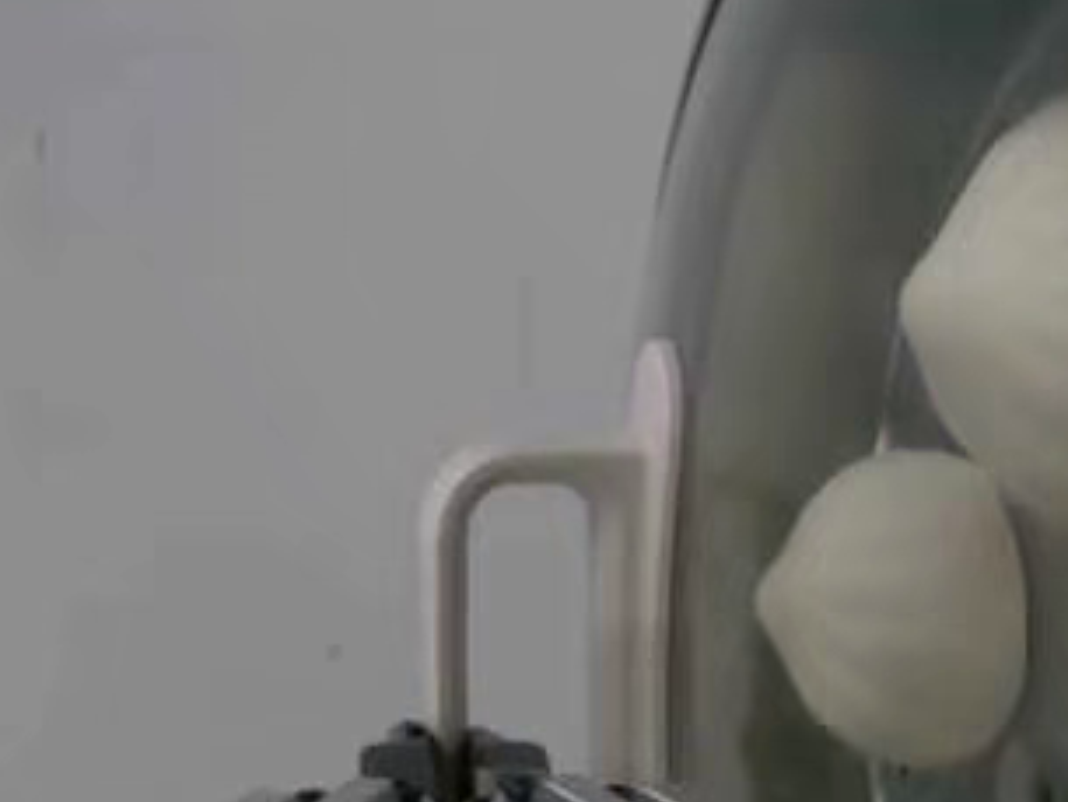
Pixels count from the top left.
A gripper closing on the baozi seen at (887,600) needs an opening of about 6 cm.
As the crow flies, the baozi seen at (887,600) to the handle seen at (614,471) is 7 cm.
